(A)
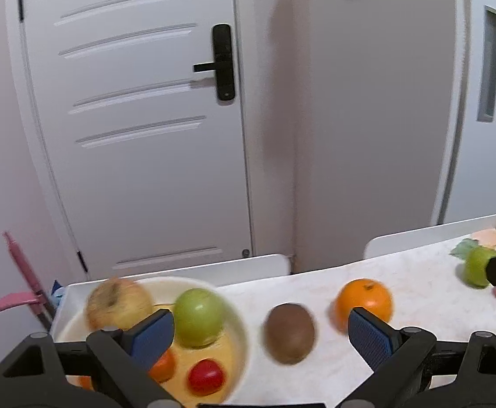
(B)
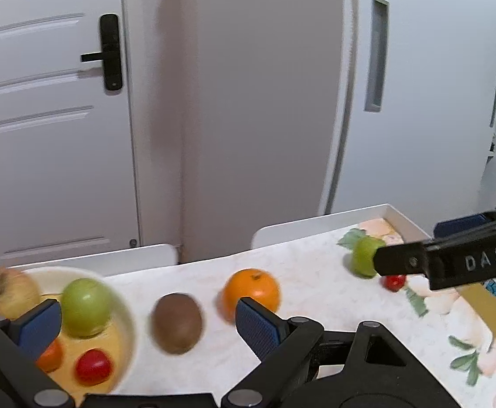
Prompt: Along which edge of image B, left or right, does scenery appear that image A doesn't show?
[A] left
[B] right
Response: B

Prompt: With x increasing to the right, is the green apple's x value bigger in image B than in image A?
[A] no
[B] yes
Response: A

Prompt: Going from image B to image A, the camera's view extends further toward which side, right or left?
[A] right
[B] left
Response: B

